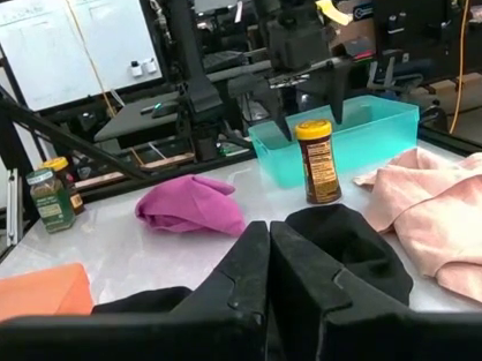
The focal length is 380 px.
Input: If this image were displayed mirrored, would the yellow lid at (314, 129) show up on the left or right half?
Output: Left
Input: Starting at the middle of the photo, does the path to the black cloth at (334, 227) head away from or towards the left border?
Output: Away from
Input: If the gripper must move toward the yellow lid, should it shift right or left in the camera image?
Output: Right
